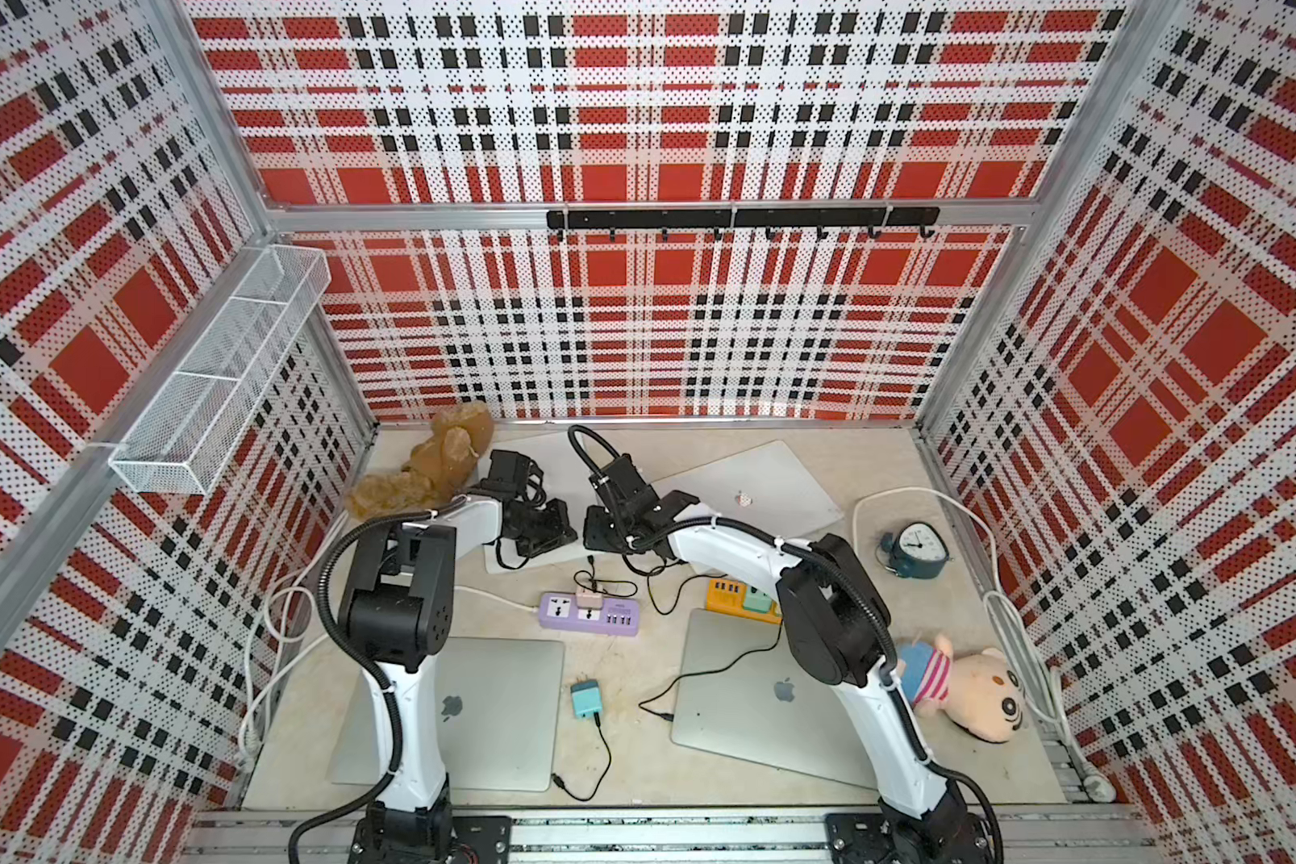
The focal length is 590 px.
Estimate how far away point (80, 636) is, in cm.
61.7
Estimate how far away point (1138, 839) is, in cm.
76.5
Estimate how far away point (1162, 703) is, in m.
0.738
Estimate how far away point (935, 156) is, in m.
0.864
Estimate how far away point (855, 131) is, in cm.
83.9
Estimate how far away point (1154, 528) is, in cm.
74.5
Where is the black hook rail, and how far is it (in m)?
(661, 220), 0.897 m
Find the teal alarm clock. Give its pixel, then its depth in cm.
(917, 548), 98.7 cm
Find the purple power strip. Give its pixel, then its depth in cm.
(558, 610), 93.6 cm
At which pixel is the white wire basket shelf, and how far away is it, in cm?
(189, 433), 70.3 cm
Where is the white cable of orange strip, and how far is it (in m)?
(908, 488), 1.121 m
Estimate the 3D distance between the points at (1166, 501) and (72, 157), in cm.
129.5
